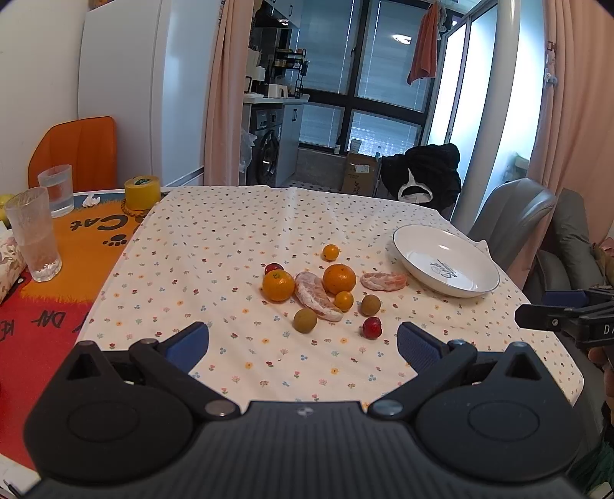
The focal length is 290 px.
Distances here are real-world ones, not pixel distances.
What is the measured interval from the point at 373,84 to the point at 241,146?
1771mm

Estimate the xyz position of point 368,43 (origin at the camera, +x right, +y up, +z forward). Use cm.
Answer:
(64.1, 215.2, 223.3)

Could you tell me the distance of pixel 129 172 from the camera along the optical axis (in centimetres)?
95.0

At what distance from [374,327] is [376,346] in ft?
0.076

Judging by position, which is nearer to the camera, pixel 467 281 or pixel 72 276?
pixel 72 276

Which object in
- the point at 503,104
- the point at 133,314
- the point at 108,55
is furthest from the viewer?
the point at 503,104

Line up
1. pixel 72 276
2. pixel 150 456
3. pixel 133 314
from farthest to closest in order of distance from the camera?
pixel 72 276 → pixel 133 314 → pixel 150 456

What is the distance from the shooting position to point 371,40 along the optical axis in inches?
87.06

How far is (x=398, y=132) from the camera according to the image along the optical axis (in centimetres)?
267.1

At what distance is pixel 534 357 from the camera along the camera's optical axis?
6.8 cm

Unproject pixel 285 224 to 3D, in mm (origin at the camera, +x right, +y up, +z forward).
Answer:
(-36, 59, 516)

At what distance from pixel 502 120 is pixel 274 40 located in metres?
2.368

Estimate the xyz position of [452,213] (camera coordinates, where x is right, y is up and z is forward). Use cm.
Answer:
(83.5, 24.7, 145.2)

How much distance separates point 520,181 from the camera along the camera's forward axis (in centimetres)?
106.2

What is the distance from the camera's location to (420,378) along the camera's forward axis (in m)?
0.070

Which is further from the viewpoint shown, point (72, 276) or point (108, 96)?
point (108, 96)

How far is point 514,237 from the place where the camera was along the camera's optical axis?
0.951 m

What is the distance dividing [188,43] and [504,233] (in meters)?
1.578

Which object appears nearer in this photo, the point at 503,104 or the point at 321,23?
the point at 503,104

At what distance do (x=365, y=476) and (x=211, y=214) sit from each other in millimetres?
533

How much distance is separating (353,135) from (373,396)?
2945mm

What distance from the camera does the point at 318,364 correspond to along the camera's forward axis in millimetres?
279

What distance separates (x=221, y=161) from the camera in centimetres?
130.5
